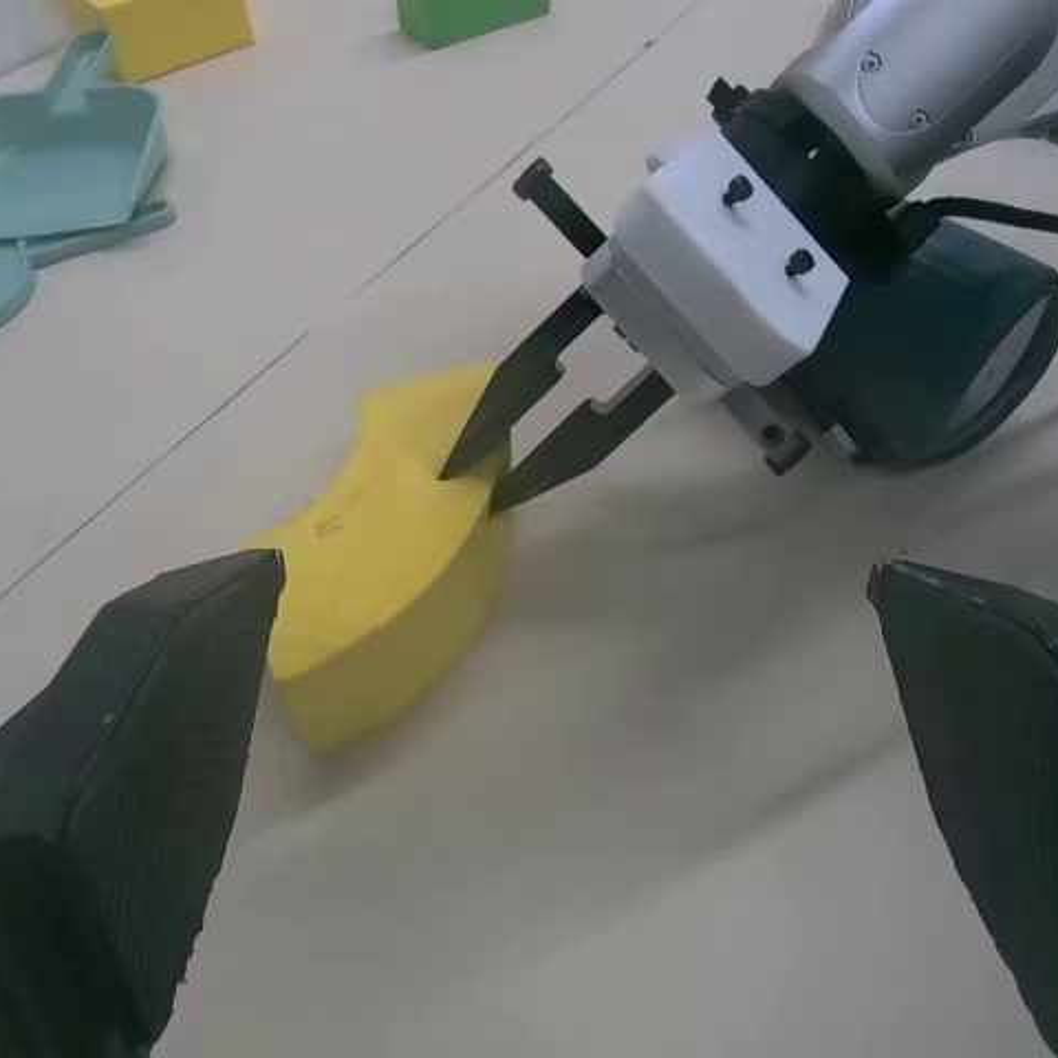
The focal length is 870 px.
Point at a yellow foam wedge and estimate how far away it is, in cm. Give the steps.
Location: (375, 560)
Edges: (319, 494), (483, 621)
Apparent size = √((483 - 319)² + (621 - 494)²) = 207 px
True size ≈ 6.5 cm
Depth = focal length × true size / apparent size = 870 × 6.5 / 207 = 27.3 cm
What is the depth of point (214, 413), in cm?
37.8
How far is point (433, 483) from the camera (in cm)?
26.8
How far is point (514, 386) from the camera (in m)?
0.258
